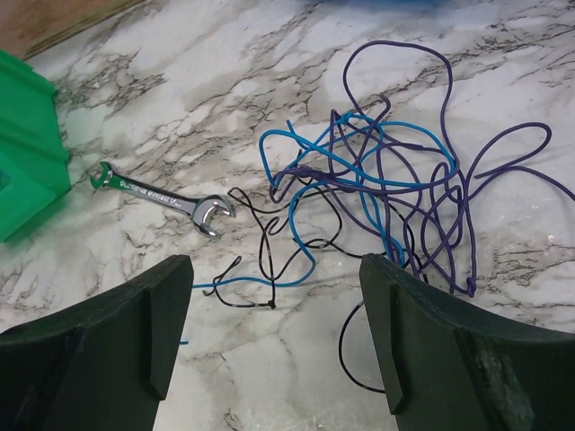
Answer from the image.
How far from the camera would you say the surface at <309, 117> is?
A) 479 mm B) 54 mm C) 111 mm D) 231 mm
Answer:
D
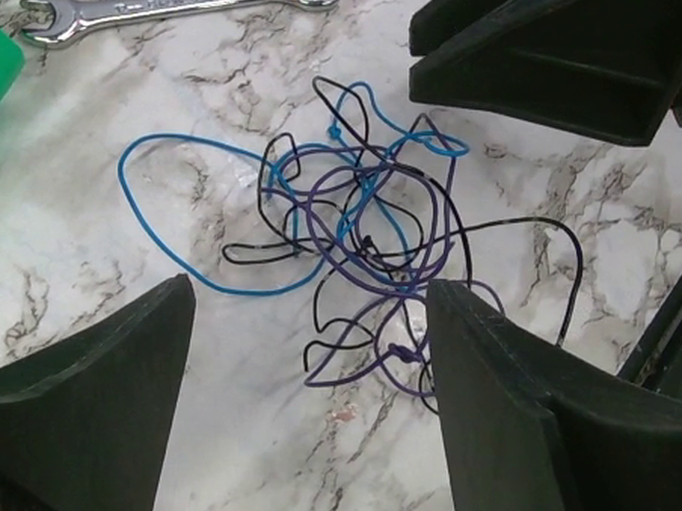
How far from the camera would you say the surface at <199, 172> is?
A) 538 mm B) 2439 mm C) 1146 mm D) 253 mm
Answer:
D
